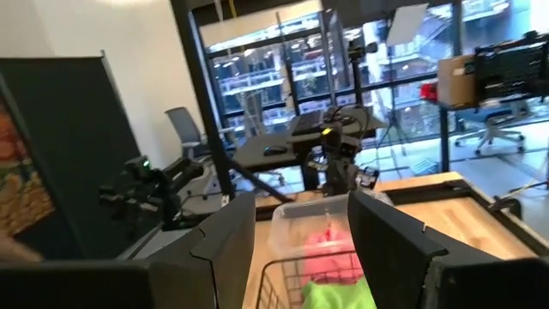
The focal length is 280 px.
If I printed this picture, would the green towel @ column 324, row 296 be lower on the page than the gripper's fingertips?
yes
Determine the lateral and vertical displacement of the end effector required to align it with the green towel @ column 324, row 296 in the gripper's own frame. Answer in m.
right 0.057; down 0.299
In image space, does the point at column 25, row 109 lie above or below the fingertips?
above
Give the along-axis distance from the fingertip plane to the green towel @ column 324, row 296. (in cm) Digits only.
22.8
